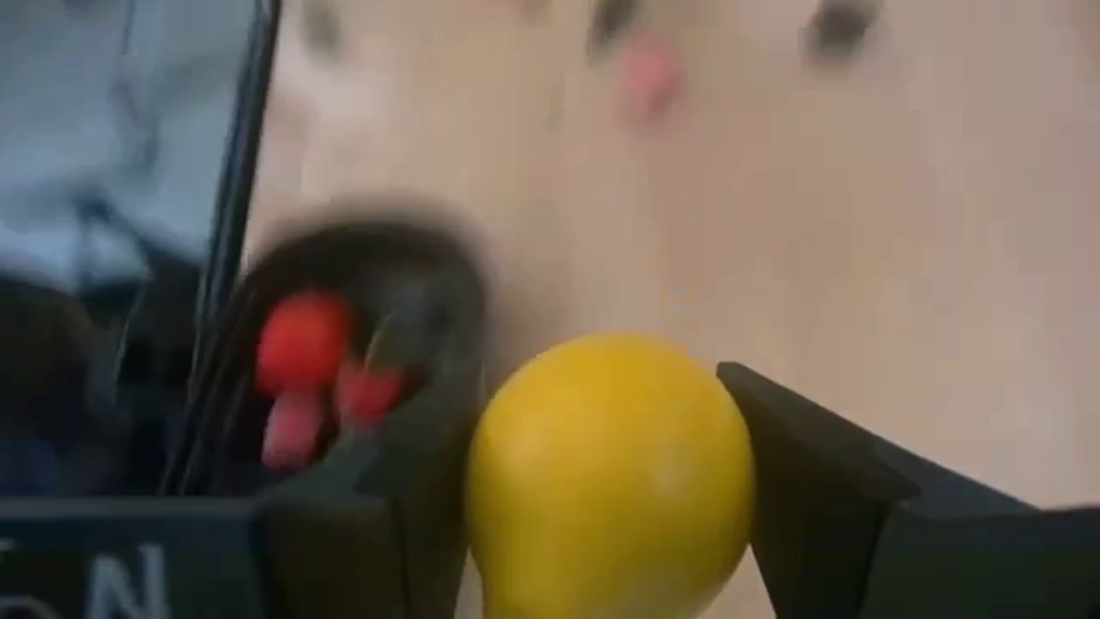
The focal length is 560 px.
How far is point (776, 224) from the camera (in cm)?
26.1
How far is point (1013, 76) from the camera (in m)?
0.244
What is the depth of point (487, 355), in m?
0.294
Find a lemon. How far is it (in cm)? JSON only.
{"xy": [612, 473], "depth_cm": 7.0}
